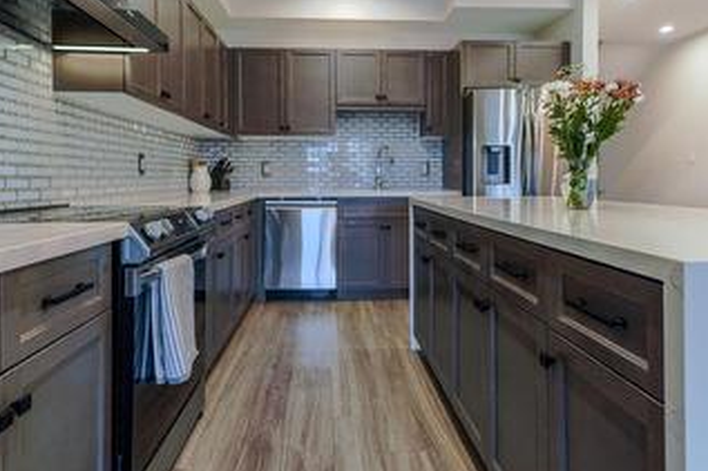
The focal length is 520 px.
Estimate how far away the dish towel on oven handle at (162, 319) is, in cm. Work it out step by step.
Opposite edges: (166, 259), (166, 385)
Actual span ≈ 37.0 cm
Span in the image = 385 - 259 = 126 px
Distance = focal length · actual span / span in the image = 520 · 37.0 / 126 = 152.7 cm
